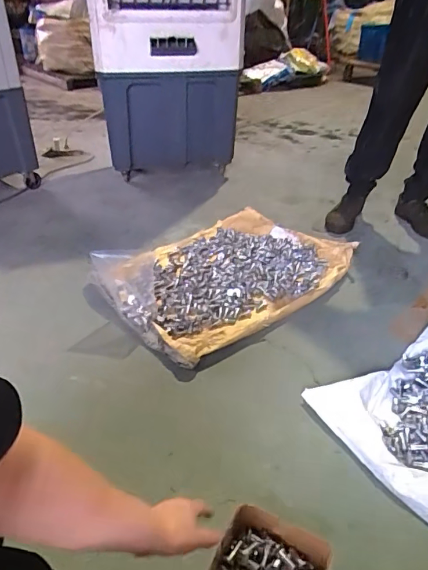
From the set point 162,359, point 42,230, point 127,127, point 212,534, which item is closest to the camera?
point 212,534

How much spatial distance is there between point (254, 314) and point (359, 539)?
1.982 feet

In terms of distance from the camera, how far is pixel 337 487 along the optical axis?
80.6 cm

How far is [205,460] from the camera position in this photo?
33.79 inches

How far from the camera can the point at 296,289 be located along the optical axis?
1.327 metres

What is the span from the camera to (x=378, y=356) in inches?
42.04

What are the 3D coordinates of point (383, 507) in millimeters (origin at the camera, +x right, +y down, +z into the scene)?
(295, 389, 775)

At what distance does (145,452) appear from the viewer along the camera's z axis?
0.863 m

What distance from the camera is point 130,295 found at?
1214 mm

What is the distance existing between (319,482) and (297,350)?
0.349 metres

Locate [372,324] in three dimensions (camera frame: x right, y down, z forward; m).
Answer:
(0.429, 0.107, 1.200)

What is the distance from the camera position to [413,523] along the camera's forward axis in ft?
2.449

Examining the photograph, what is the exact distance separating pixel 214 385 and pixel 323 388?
0.239 meters

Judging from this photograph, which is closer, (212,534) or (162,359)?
(212,534)

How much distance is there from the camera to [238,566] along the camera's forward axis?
0.631 meters

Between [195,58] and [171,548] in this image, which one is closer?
[171,548]

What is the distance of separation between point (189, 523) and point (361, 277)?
1.059 m

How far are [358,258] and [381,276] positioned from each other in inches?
3.87

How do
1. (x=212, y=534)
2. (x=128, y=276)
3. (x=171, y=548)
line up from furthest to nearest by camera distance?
(x=128, y=276) > (x=212, y=534) > (x=171, y=548)

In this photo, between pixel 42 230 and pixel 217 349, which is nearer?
pixel 217 349

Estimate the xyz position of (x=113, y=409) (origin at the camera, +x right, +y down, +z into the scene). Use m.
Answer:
(-0.213, 0.263, 0.940)

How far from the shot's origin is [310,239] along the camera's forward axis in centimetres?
156.7

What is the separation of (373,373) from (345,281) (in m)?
0.431
